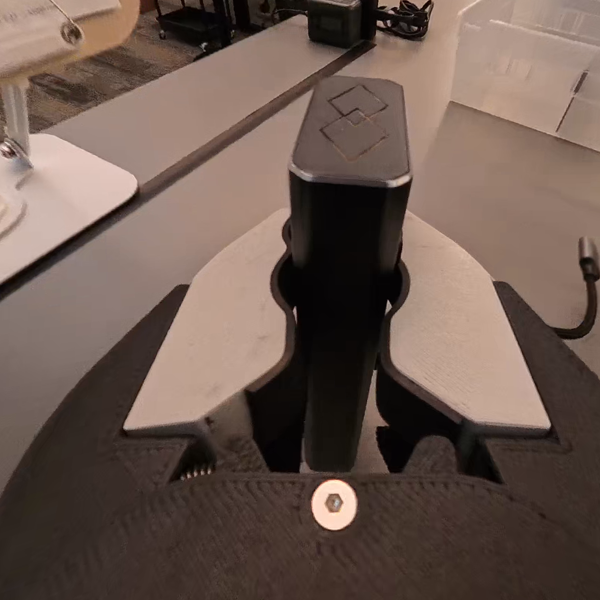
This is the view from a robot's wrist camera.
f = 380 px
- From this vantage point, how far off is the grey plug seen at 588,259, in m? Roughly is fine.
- Approximately 0.27 m
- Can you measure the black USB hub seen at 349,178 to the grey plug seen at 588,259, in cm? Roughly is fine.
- Approximately 29 cm
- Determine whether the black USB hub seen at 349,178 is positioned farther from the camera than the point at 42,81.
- No
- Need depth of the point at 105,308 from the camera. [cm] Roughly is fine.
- Approximately 29 cm
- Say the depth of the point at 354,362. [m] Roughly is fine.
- Approximately 0.11 m
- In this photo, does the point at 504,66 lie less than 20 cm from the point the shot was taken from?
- No
